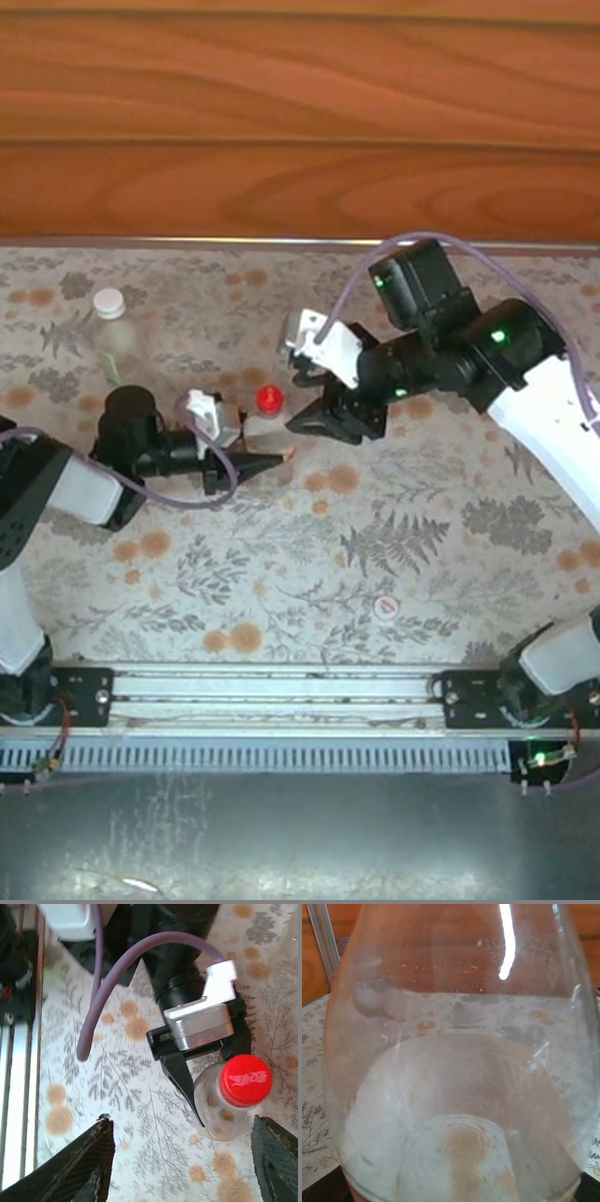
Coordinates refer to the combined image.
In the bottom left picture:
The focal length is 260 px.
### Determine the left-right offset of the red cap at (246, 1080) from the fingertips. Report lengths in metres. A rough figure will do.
Right by 0.04 m.

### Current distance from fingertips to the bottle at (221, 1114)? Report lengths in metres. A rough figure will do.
0.13 m.

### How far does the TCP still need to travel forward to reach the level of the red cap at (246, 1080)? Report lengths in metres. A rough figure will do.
0.05 m.

